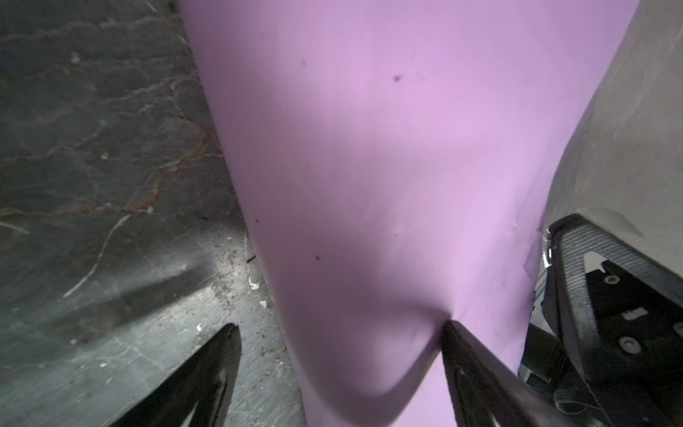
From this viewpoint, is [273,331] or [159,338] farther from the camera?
[273,331]

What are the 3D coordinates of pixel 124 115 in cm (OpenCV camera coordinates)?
(-7.5, -2.8, 8.2)

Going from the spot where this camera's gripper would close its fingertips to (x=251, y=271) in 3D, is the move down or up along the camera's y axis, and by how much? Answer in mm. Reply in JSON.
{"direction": "up", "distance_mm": 18}

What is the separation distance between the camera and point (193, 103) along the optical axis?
0.304 feet

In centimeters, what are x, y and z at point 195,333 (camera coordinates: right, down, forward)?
(-6.9, 5.8, 11.2)

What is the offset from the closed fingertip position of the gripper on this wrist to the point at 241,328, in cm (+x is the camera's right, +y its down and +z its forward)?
(-5.1, 1.1, 3.1)

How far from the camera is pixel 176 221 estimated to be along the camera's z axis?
98 millimetres

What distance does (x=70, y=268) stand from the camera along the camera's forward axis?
0.272 feet

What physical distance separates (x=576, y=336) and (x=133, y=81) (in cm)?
22.7

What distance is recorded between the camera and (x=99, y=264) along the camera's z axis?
0.087 metres

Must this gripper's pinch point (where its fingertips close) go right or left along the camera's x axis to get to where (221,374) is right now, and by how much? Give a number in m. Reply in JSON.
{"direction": "left", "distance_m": 0.040}

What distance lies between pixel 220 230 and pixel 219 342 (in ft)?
0.146

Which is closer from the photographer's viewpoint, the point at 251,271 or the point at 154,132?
the point at 154,132

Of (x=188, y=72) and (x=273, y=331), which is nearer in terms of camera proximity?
(x=188, y=72)

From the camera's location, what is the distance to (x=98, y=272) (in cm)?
8.7

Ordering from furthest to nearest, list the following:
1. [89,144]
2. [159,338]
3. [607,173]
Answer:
[607,173]
[159,338]
[89,144]

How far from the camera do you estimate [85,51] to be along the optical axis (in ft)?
0.243

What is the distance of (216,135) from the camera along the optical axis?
0.327 ft

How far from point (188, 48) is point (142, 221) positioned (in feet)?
0.207

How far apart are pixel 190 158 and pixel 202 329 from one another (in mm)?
75

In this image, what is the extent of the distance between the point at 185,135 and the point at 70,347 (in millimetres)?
84

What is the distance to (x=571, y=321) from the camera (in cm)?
12.6

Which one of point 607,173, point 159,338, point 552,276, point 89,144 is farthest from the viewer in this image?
point 607,173

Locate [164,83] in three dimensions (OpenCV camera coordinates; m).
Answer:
(-0.064, -0.040, 0.086)

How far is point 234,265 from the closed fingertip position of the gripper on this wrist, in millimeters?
60

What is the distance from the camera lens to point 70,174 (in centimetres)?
7.8
